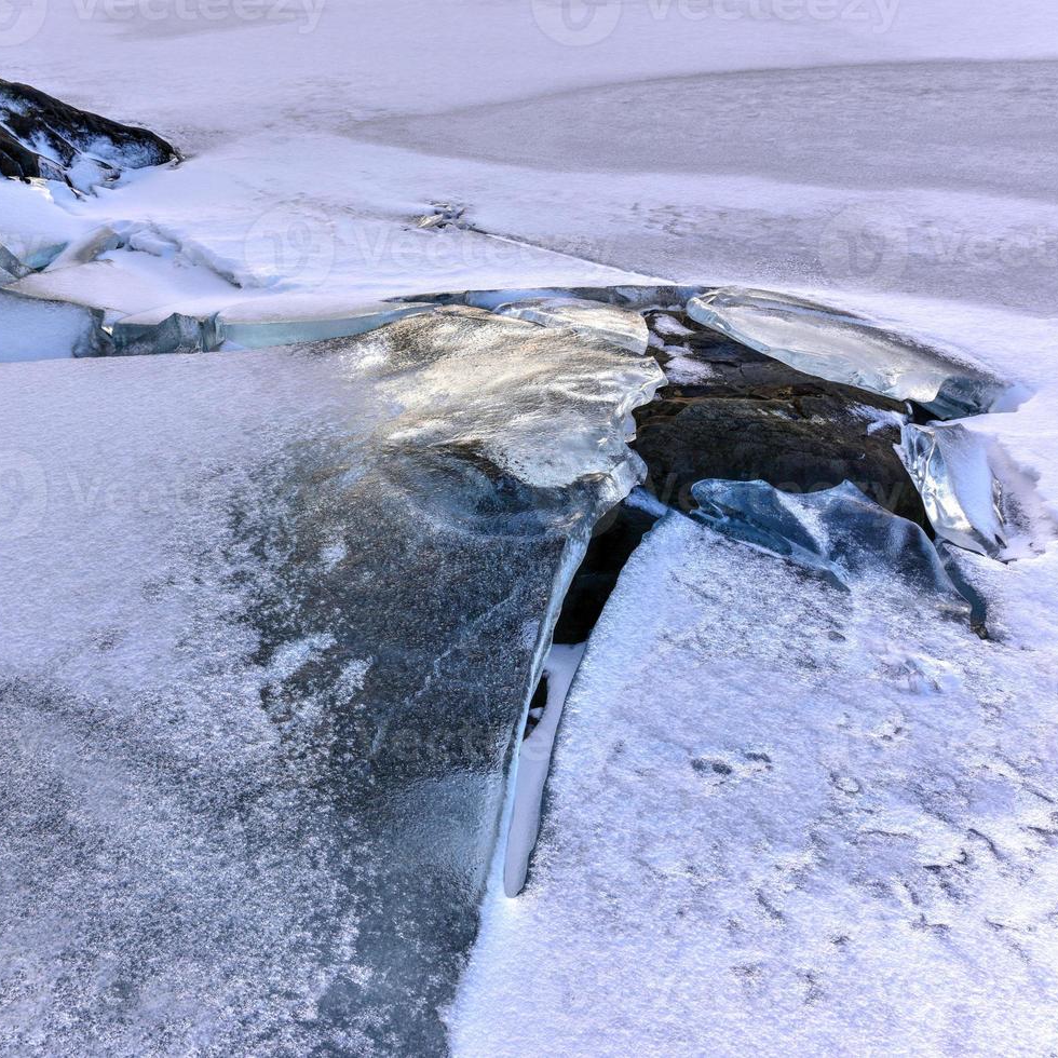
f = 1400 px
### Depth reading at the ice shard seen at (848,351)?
4.00 m

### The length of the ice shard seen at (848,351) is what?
0.92 m

